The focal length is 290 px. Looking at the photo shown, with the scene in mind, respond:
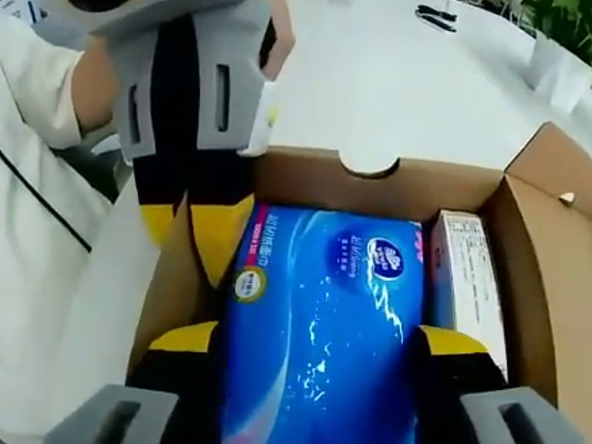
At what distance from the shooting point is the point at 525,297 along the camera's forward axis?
93mm

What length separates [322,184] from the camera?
13.7 cm

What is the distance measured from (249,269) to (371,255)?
57 mm

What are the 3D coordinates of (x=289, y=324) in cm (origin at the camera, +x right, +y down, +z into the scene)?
(-0.3, 4.2, 11.2)

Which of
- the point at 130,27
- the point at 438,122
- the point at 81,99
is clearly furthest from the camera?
the point at 438,122

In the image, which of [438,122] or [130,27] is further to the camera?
[438,122]

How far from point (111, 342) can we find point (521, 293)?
0.245 m

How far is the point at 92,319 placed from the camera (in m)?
0.166

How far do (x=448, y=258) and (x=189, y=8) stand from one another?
15.7 centimetres

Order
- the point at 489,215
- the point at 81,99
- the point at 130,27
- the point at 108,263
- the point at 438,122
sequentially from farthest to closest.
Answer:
the point at 438,122
the point at 81,99
the point at 108,263
the point at 489,215
the point at 130,27

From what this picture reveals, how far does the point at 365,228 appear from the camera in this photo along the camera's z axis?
0.457ft

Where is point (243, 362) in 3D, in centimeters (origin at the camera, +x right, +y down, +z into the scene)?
(-2.1, 5.6, 10.2)

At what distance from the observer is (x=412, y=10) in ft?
2.114

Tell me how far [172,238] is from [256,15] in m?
0.092

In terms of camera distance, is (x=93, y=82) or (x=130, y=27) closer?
(x=130, y=27)

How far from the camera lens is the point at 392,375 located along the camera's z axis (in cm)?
9.8

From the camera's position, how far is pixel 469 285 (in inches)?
4.43

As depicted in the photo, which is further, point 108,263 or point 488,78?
point 488,78

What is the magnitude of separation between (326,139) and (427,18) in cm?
65.8

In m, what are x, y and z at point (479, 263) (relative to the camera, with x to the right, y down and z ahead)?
(0.089, 0.022, 0.118)

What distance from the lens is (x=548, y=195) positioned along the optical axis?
0.125 m

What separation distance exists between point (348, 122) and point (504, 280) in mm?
226

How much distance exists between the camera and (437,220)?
0.144 m
